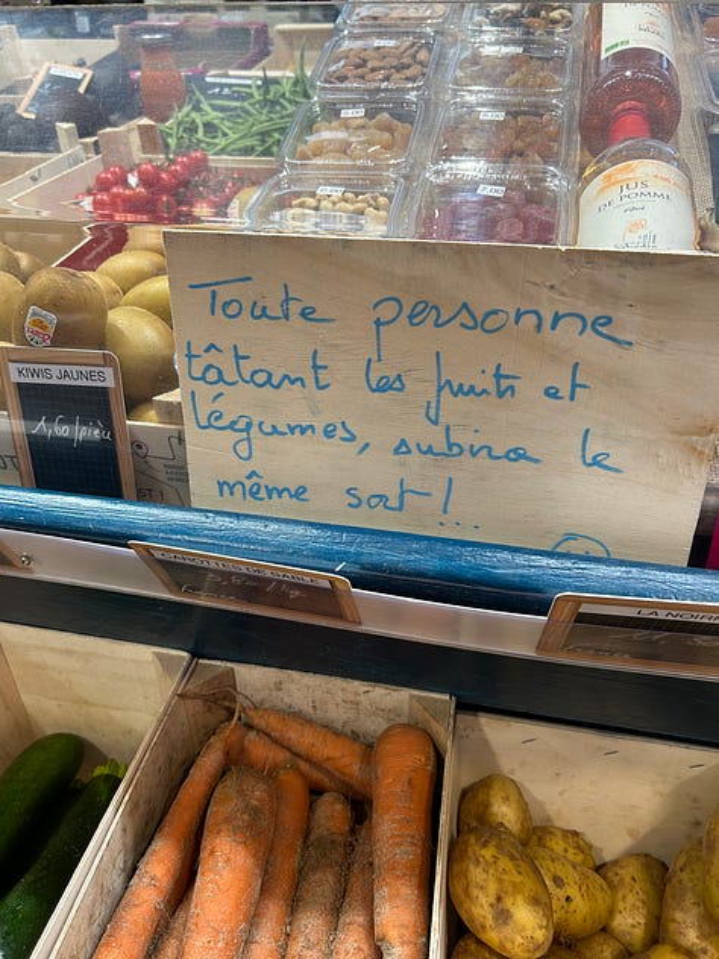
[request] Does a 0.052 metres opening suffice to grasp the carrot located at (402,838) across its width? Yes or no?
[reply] yes
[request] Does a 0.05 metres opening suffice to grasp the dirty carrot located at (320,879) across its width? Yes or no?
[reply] yes
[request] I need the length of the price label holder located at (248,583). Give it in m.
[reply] 0.137 metres
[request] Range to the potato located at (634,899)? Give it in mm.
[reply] 754 millimetres
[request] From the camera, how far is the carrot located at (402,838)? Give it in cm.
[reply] 73.8 centimetres
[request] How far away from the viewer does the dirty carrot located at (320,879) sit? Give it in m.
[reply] 0.757 metres
